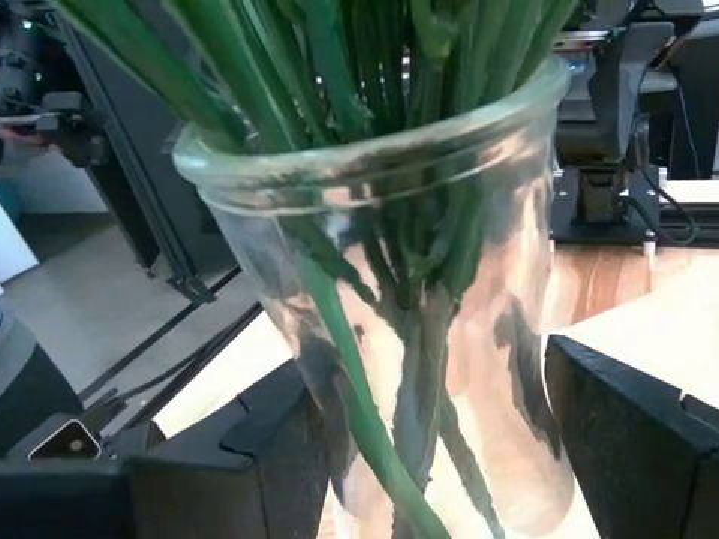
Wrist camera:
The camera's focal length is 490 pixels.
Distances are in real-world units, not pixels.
| distance between pixel column 590, row 244 and pixel column 677, row 327 | 0.366 m |
| depth reading for pixel column 385, row 252 | 0.067 m |
| spatial distance pixel column 664, row 440 to pixel column 590, row 178 | 0.526 m |
| farther one between pixel column 220, row 60 and pixel column 590, row 244 | pixel column 590, row 244 |
| nearer to lens (pixel column 677, row 327 / pixel column 496, row 169) | pixel column 496, row 169 |
| pixel column 590, row 178 vs pixel column 664, row 440 farther | pixel column 590, row 178 |
| estimated 3D distance, pixel column 385, row 252 to pixel column 220, row 60 | 0.032 m |
